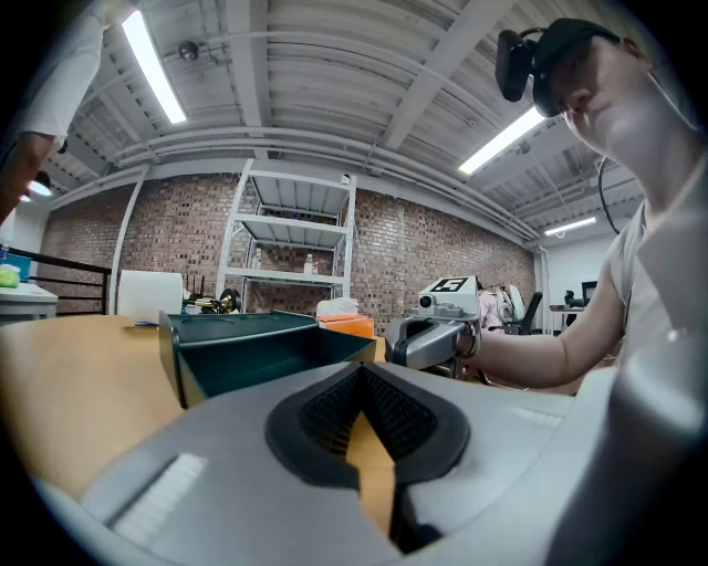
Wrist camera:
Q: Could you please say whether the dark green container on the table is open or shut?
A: The dark green container is open at the top.
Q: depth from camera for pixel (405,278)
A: Estimated at 2.12 m.
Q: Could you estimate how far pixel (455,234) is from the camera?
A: Depth: 2.51 m.
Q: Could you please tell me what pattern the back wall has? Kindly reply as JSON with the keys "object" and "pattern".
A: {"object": "back wall", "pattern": "brick"}
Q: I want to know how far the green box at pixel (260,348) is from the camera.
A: Looks like 0.25 m.
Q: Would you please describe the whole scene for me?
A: This is a wide, fisheye view of an indoor workspace, with a gripper in the foreground above a wooden-coloured table that holds several items. A person wearing a cap and a head-mounted device is on the right, and part of another person shows at the upper left. Metal shelving stands at the back, under a ceiling with exposed pipes and long lights.
